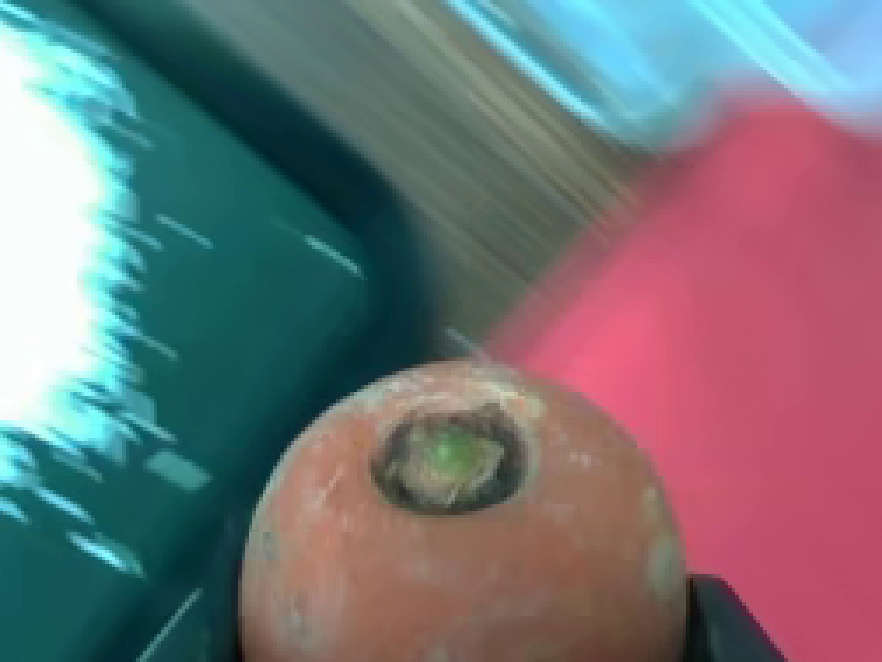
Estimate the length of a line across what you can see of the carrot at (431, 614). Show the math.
Real size ≈ 3.2 cm
Edges: (243, 614), (684, 614)
Size in the image = 684 − 243 = 441 px
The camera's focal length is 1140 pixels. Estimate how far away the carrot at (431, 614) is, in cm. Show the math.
Depth = focal length × real size ÷ size in the image = 1140 × 3.2 ÷ 441 = 8.3 cm
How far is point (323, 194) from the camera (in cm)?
25.9
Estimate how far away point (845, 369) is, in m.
0.288
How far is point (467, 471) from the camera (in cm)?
8.2
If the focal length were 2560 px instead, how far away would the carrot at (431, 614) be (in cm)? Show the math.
Depth = focal length × real size ÷ size in the image = 2560 × 3.2 ÷ 441 = 18.6 cm
